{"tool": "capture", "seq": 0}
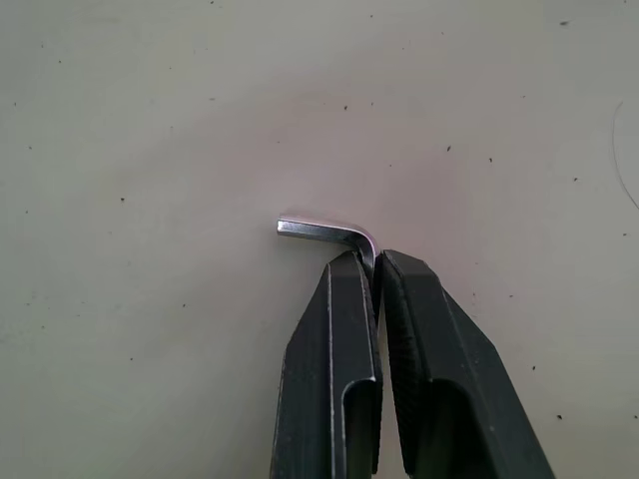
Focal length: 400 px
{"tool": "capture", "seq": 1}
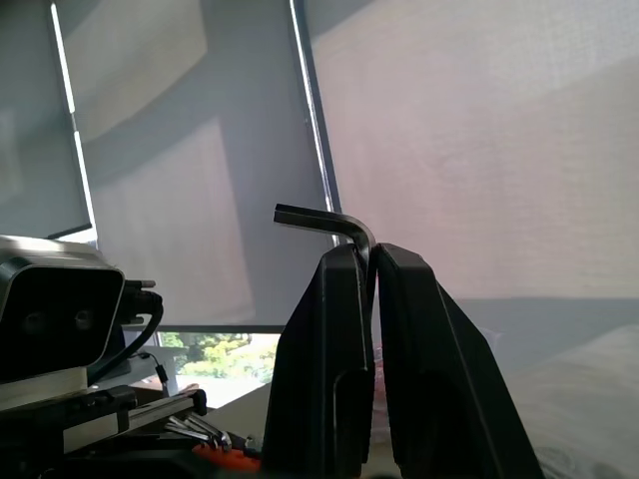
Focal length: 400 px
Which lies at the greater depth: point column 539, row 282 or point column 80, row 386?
point column 539, row 282
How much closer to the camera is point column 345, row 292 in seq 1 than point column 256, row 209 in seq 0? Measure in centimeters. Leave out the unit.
3.4
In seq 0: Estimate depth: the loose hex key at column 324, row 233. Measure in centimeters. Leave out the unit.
10.0
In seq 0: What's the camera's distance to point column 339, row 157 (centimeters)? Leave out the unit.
10.8
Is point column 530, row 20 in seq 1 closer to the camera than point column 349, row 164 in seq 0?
Nope
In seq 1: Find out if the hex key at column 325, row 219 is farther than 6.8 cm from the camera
Yep
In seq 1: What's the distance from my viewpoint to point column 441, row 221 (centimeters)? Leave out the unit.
71.3
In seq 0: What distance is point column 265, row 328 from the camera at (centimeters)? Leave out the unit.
9.7
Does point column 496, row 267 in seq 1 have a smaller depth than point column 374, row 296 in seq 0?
Nope
